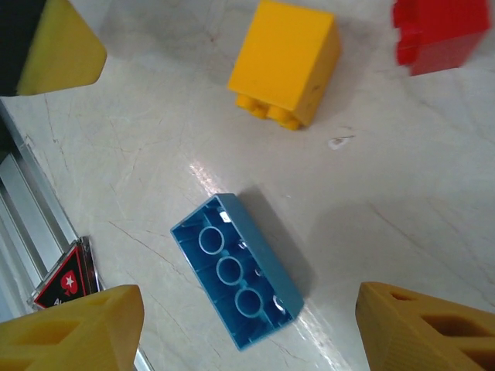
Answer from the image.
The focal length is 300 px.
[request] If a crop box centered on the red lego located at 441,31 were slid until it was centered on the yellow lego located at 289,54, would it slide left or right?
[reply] Left
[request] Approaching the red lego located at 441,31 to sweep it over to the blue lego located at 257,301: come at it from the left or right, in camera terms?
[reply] Right
